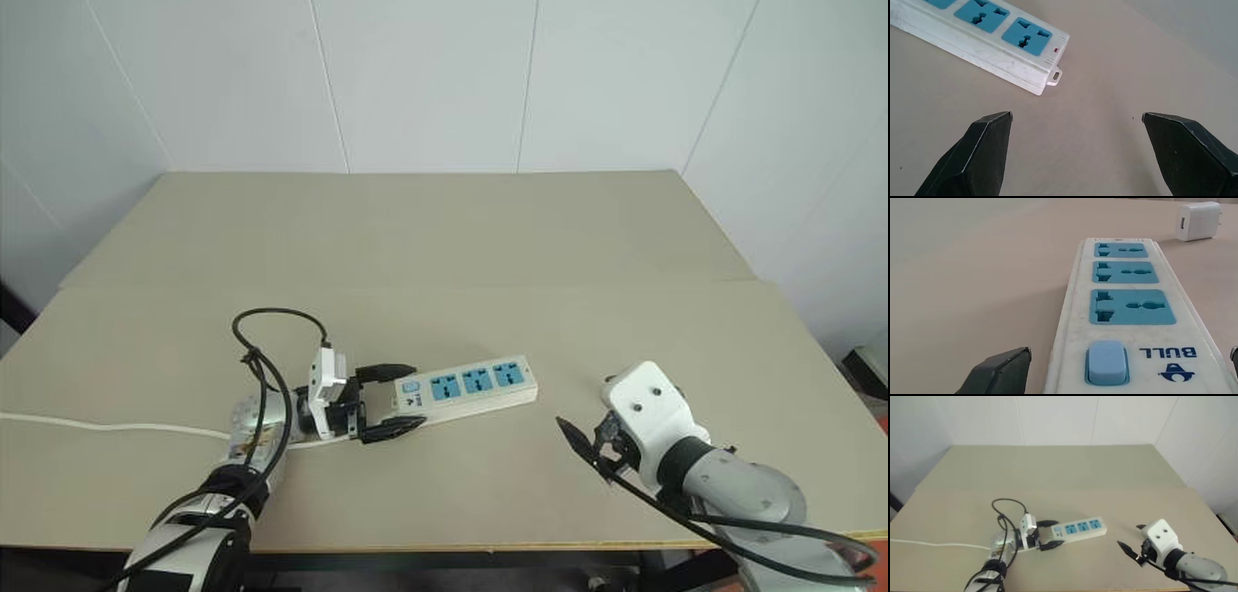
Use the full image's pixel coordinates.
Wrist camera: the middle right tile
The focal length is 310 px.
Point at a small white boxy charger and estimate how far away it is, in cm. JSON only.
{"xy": [1199, 220], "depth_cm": 33.0}
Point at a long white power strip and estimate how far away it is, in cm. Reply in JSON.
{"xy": [1142, 373], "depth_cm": 9.2}
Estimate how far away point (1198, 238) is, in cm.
34.3
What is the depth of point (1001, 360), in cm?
9.2
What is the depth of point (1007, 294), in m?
0.222
